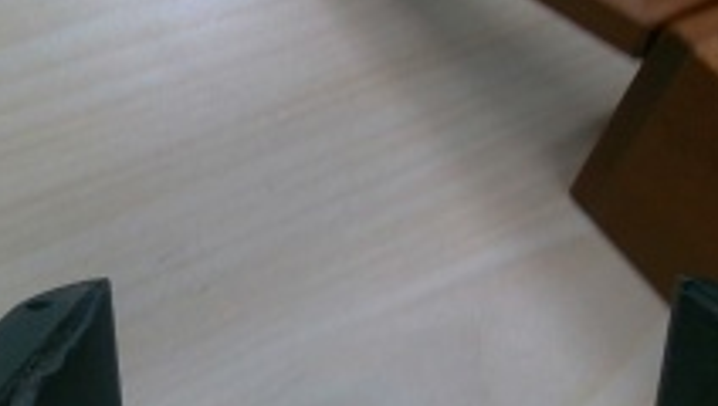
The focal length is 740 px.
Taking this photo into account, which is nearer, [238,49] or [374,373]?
[374,373]

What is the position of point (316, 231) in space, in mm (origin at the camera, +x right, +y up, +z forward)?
(-10, -7, 167)

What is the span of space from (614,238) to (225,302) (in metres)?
0.09

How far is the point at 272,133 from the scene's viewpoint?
0.18 m

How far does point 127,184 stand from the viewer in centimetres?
16.8

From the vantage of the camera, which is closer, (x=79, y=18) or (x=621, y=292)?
(x=621, y=292)

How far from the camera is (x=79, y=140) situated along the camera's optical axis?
6.85 inches

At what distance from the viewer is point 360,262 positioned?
164 millimetres

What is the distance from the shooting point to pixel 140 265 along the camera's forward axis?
15.6 centimetres

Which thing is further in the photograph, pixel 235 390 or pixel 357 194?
pixel 357 194

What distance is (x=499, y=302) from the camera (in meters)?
0.16

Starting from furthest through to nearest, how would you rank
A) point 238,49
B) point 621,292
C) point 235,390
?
point 238,49, point 621,292, point 235,390

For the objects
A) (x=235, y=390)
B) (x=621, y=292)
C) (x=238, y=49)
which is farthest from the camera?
(x=238, y=49)

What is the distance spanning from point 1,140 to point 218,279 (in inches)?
2.53

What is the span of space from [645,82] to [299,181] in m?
0.08

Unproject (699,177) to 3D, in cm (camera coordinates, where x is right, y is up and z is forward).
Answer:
(6.7, 0.5, 15.0)

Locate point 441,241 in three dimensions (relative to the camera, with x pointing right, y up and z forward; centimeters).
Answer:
(1.9, -0.9, 16.9)

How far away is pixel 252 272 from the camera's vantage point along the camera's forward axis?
158mm

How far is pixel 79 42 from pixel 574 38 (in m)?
0.14

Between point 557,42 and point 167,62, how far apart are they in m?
0.11

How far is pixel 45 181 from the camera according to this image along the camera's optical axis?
0.545 feet

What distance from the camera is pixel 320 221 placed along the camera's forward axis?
6.64 inches
